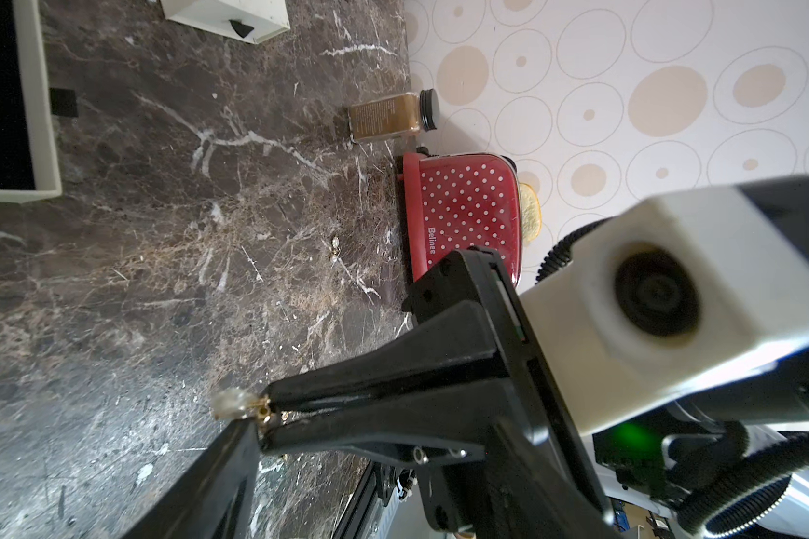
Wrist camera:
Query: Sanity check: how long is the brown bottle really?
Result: 10.9 cm or so.
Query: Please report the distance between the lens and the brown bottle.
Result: The depth is 37.6 cm.
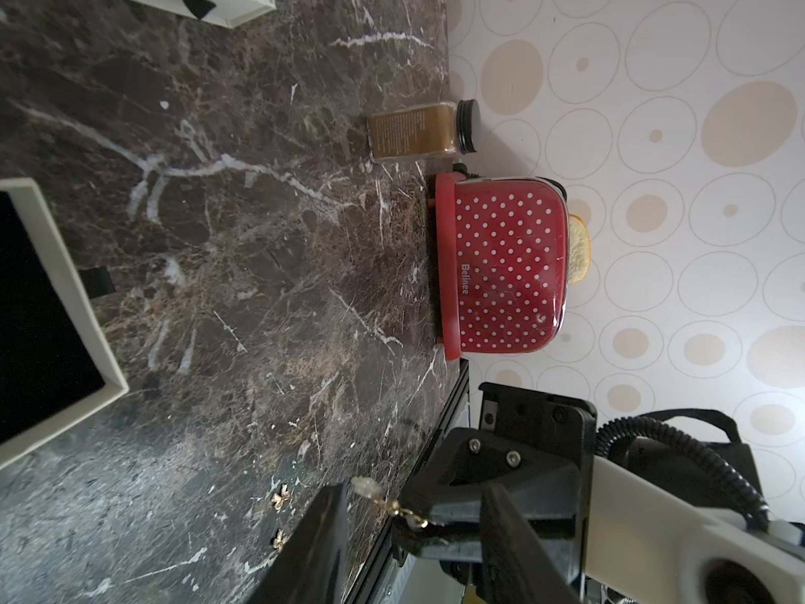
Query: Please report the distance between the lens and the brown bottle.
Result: The depth is 31.7 cm.
